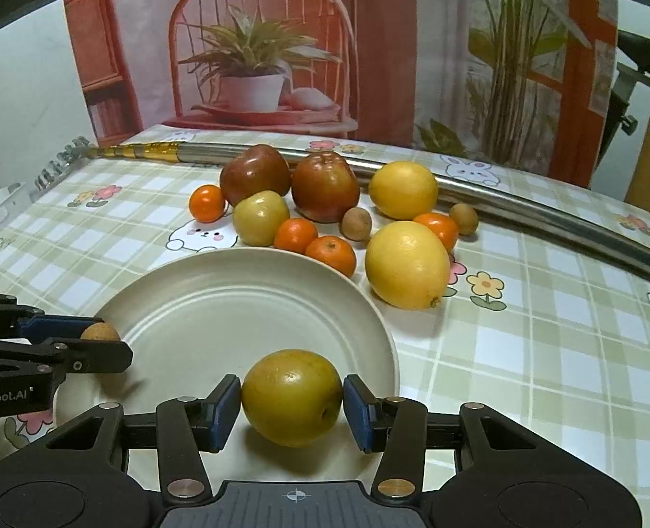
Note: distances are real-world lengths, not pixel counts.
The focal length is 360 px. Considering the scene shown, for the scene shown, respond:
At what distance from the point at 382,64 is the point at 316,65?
0.414ft

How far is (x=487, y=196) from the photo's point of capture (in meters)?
0.316

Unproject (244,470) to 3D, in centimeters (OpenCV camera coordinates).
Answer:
(-3.8, 10.1, 15.1)

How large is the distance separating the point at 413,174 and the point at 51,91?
1.391 meters

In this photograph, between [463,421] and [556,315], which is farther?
[556,315]

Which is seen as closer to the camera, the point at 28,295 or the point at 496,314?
the point at 496,314

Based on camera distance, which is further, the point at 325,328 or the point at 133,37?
the point at 133,37

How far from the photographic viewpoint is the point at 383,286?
22.1 cm

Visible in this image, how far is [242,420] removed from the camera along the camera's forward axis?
0.173m

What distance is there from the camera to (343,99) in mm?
653

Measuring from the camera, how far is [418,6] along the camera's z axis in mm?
489

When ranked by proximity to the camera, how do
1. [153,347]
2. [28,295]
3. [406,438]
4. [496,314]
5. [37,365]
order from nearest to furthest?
[406,438]
[37,365]
[153,347]
[496,314]
[28,295]

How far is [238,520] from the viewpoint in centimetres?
4.5

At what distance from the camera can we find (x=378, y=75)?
1.972ft

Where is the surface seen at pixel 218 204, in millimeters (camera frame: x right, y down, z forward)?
(-97, -56, 317)

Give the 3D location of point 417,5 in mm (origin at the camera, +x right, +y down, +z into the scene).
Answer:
(171, -454, 488)

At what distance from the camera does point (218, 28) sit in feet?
1.939

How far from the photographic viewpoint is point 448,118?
61.2 cm

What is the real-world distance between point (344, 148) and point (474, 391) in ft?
1.207

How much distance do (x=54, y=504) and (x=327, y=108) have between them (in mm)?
727

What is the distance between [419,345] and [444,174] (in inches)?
10.42

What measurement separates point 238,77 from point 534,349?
71.1 cm

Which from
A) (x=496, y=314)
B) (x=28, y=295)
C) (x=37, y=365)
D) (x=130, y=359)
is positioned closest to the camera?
(x=37, y=365)
